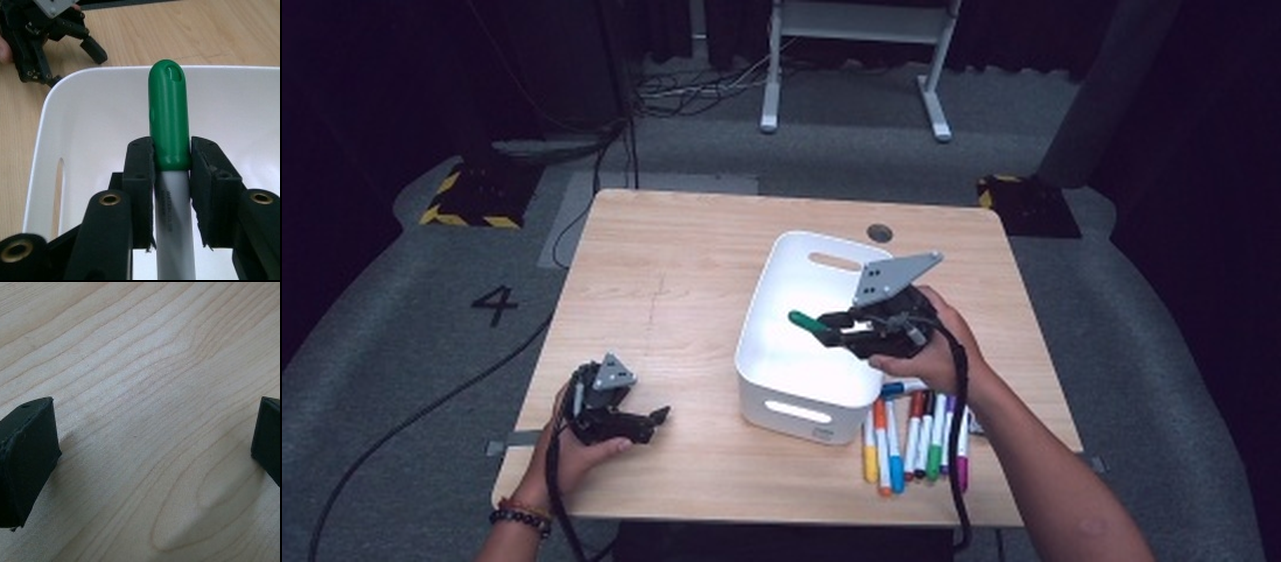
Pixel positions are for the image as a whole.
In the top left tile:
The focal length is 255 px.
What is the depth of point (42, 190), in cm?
14.4
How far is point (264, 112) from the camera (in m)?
0.240
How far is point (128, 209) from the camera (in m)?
0.064
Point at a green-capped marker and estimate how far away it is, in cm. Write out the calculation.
Pixel: (169, 110)
Edge pixels: (149, 116), (186, 114)
Size in the image = √((186 - 149)² + (116 - 114)²) = 37 px
Actual size ≈ 1.6 cm
Distance from the camera = focal length · actual size / size in the image = 255 · 1.6 / 37 = 11.0 cm
